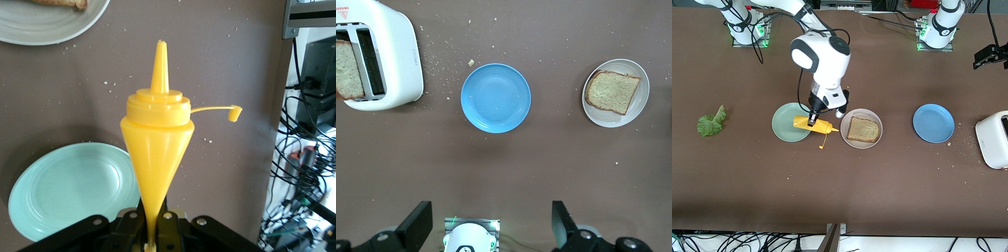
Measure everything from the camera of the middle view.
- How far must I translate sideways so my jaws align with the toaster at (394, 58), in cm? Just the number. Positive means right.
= -22.1
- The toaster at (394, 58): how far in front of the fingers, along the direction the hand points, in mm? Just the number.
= 269
